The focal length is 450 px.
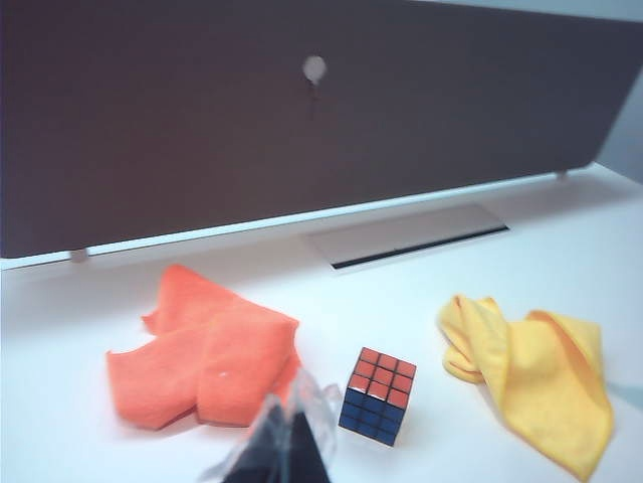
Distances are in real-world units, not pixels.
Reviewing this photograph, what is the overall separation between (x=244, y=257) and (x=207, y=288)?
0.353 ft

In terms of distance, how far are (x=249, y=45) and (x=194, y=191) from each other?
0.666ft

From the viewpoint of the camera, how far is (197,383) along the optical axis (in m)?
0.432

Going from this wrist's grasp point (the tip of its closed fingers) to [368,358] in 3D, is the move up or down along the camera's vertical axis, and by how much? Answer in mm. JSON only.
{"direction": "down", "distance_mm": 77}

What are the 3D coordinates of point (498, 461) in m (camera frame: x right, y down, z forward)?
(0.163, 0.212, 0.444)

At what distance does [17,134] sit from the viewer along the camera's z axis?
0.486 meters

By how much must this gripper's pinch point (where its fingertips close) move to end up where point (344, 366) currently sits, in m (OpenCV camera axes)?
(0.025, 0.103, 0.422)

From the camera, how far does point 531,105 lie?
2.840ft

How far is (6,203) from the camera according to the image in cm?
51.8

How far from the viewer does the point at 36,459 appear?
38.7 centimetres

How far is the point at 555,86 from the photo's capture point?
34.06 inches

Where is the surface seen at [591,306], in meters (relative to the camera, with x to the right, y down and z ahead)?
(0.386, 0.094, 0.677)

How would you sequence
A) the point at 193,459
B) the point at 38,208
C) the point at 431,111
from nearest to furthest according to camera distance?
the point at 193,459 → the point at 38,208 → the point at 431,111

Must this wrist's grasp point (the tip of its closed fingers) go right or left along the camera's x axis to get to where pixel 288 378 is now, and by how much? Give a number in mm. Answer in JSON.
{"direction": "left", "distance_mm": 33}

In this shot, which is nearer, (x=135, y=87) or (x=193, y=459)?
(x=193, y=459)

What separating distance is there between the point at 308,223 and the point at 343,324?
0.236 meters

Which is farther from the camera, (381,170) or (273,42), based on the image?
(381,170)

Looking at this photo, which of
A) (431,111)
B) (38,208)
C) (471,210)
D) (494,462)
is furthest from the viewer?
(471,210)

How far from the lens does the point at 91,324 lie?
1.702 feet

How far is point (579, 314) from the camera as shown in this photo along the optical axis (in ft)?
2.154

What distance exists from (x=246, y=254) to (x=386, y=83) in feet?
1.070

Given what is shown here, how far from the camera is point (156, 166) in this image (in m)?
0.579

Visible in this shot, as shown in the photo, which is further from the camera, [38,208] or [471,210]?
[471,210]

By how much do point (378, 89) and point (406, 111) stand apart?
7.2 cm

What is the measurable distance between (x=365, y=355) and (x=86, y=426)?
26.5cm

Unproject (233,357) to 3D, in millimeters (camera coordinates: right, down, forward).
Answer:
(-93, 111, 442)

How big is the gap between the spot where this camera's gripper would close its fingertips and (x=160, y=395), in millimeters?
373
